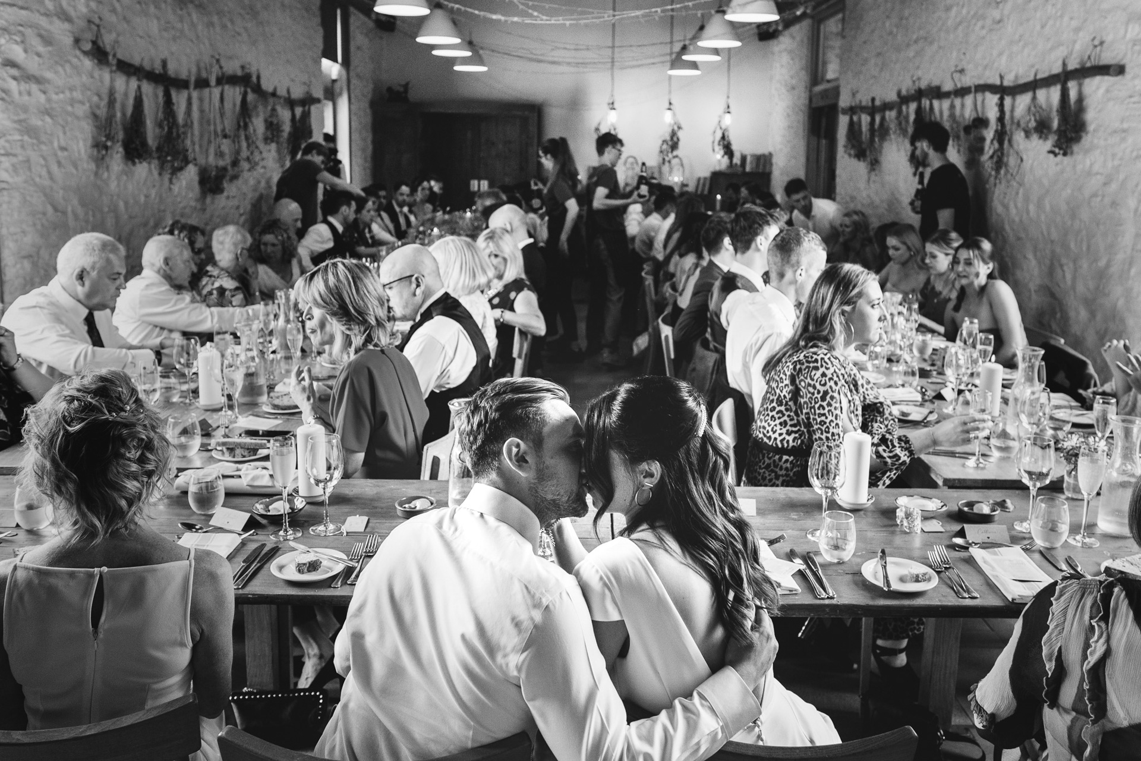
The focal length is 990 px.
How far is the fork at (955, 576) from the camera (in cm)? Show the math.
Edge pixels: (933, 545), (972, 599)
Physical size ≈ 14.1 cm
Apparent size = √((972 − 933)² + (599 − 545)²) = 67 px
Depth = focal length × physical size ÷ apparent size = 990 × 14.1 ÷ 67 = 208.3 cm
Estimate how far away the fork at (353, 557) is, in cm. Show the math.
Edge pixels: (363, 542), (336, 588)
Physical size ≈ 11.4 cm
Apparent size = √((363 − 336)² + (588 − 542)²) = 53 px
Depth = focal length × physical size ÷ apparent size = 990 × 11.4 ÷ 53 = 212.9 cm
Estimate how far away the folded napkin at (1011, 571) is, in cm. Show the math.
Edge pixels: (971, 547), (1026, 602)
Physical size ≈ 16.2 cm
Apparent size = √((1026 − 971)² + (602 − 547)²) = 78 px
Depth = focal length × physical size ÷ apparent size = 990 × 16.2 ÷ 78 = 205.6 cm
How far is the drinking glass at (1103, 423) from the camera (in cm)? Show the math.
Edge pixels: (1103, 395), (1103, 446)
Physical size ≈ 15.3 cm
Apparent size = 446 − 395 = 51 px
Depth = focal length × physical size ÷ apparent size = 990 × 15.3 ÷ 51 = 297.0 cm
